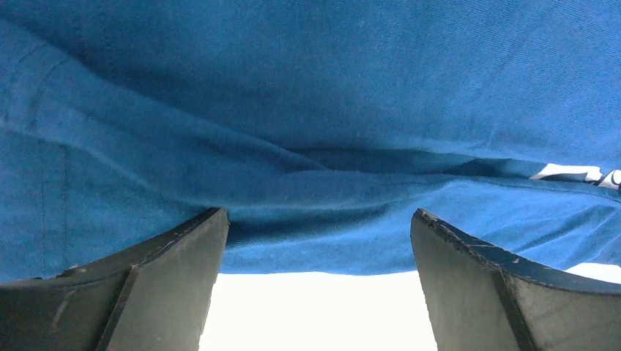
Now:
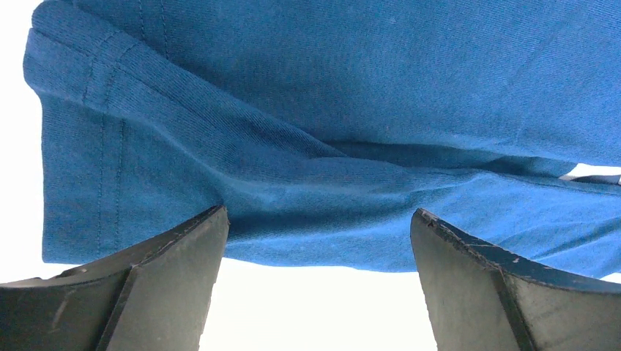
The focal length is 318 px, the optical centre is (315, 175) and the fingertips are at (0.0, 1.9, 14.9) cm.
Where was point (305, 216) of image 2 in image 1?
[273, 226]
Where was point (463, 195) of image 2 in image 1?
[436, 198]
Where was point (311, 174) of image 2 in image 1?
[277, 186]
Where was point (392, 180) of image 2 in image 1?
[364, 189]
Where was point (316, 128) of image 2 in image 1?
[282, 135]
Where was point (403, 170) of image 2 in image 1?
[376, 179]
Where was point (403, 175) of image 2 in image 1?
[374, 183]
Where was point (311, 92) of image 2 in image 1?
[276, 98]
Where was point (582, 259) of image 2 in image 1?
[551, 253]
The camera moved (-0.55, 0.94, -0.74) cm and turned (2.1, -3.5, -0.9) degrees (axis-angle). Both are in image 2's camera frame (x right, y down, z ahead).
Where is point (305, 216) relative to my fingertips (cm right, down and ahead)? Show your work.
In image 1: (273, 226)
Lens distortion: small
Corrected for the turn = (273, 226) rotated by (-2.1, 3.5, 0.9) degrees = (292, 237)
Disparity in y = 237 - 216 = 21 px
Pixels from centre = 237 - 175 = 62 px
Depth = (focal length · move down - pixels from centre · move ahead) / disparity = (318 · 0.94 - 62 · (-0.74)) / 21 = (298.92 - (-45.88)) / 21 = 344.8 / 21 = 16.4 cm
Right of the camera = (x - centre x) · depth / focal length = (305 - 315) · 16.4 / 318 = -0.5 cm
Down from the camera = (y - centre y) · depth / focal length = (216 - 175) · 16.4 / 318 = 2.1 cm
From the fingertips = (right, down, depth) - fingertips = (-0.5, 2.1, 16.4) - (0.0, 1.9, 14.9) = (-0.5, 0.2, 1.5) cm
Between the fingers? maybe
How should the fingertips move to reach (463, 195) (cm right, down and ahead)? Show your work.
In image 1: (436, 198)
Lens distortion: small
Corrected for the turn = (436, 198) rotated by (-2.1, 3.5, 0.9) degrees = (459, 213)
Disparity in y = 213 - 195 = 18 px
Pixels from centre = 213 - 175 = 38 px
Depth = (focal length · move down - pixels from centre · move ahead) / disparity = (318 · 0.94 - 38 · (-0.74)) / 18 = (298.92 - (-28.12)) / 18 = 327.04 / 18 = 18.2 cm
Right of the camera = (x - centre x) · depth / focal length = (463 - 315) · 18.2 / 318 = 8.5 cm
Down from the camera = (y - centre y) · depth / focal length = (195 - 175) · 18.2 / 318 = 1.1 cm
From the fingertips = (right, down, depth) - fingertips = (8.5, 1.1, 18.2) - (0.0, 1.9, 14.9) = (8.5, -0.8, 3.3) cm
Between the fingers? no
